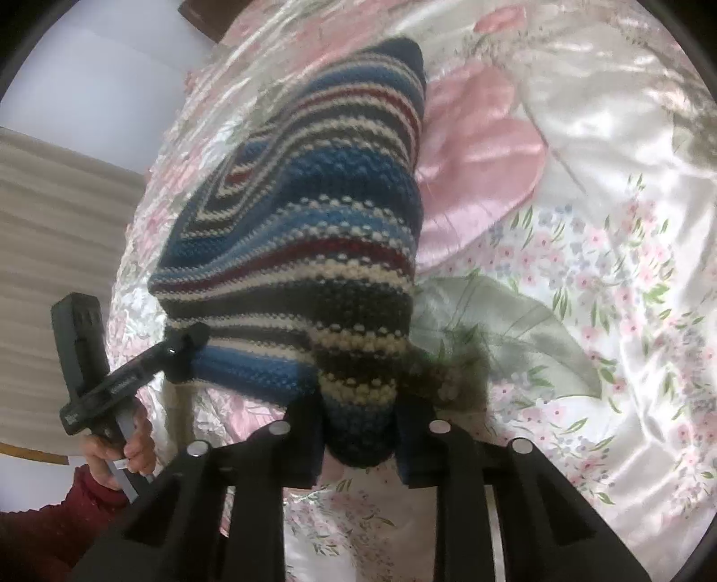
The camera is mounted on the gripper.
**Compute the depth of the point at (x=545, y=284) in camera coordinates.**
roughly 10.3 cm

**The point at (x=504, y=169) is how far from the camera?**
roughly 11.9 cm

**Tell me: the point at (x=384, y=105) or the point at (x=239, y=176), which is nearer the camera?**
the point at (x=384, y=105)

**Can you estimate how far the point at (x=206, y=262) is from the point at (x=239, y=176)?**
roughly 8.2 cm

